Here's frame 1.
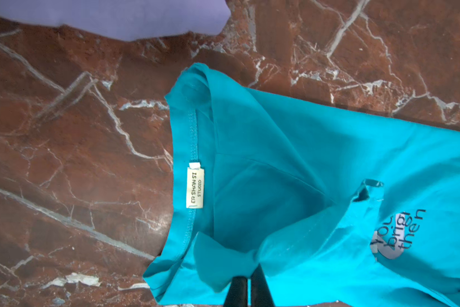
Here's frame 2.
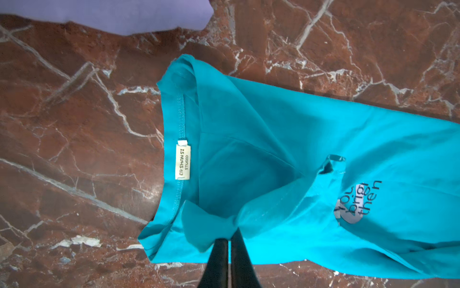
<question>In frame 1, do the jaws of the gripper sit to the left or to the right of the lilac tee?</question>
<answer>right</answer>
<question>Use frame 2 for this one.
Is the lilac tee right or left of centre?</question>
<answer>left</answer>
